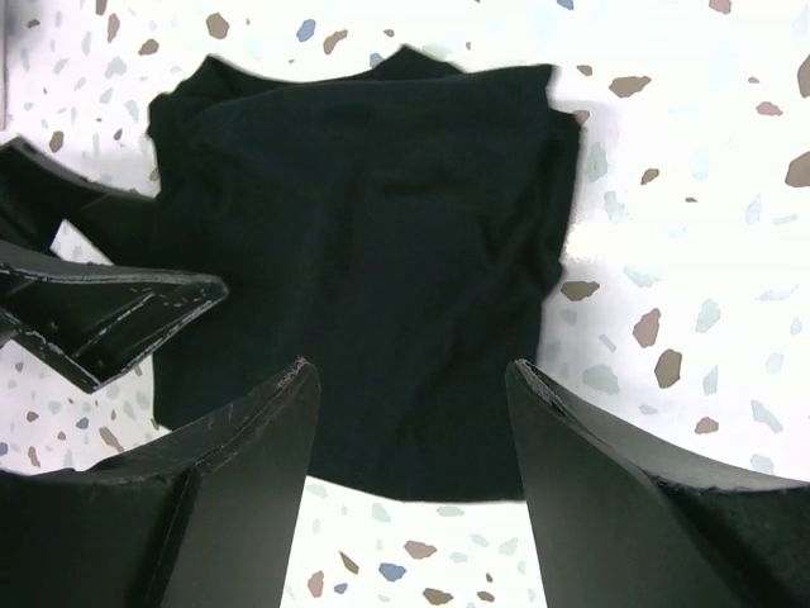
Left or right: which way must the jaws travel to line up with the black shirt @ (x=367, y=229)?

Left.

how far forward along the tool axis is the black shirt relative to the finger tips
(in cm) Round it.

About 14 cm.

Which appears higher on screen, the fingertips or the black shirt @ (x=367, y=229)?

The black shirt @ (x=367, y=229).

